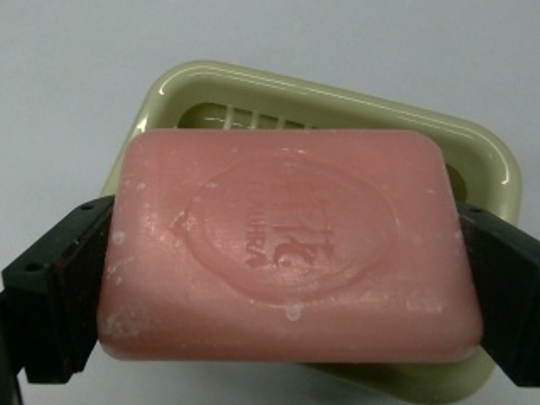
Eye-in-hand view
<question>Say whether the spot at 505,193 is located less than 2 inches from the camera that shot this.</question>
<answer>No</answer>
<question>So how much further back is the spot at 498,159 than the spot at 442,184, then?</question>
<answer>~1.3 inches</answer>
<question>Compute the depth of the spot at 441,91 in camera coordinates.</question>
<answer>~6.3 inches</answer>
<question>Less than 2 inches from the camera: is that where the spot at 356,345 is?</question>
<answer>No</answer>
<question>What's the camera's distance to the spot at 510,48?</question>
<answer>~6.5 inches</answer>
